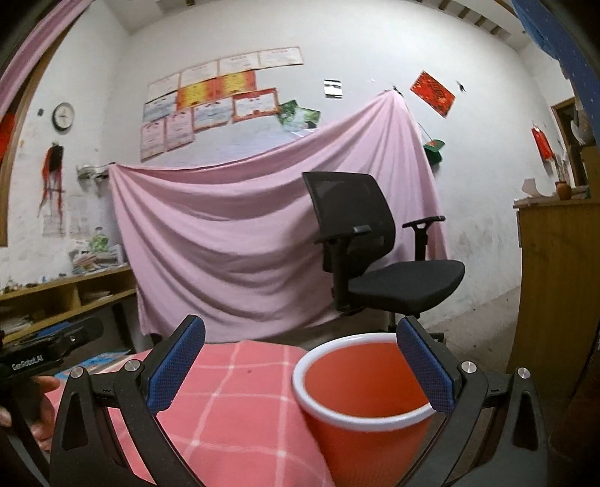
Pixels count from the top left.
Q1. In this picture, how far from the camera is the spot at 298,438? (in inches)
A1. 8.6 inches.

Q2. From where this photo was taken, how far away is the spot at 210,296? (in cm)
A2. 111.4 centimetres.

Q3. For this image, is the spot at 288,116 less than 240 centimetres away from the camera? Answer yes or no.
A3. Yes.

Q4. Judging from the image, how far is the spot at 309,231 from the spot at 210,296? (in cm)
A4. 60.5 centimetres.

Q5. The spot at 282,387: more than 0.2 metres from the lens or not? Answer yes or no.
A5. Yes.

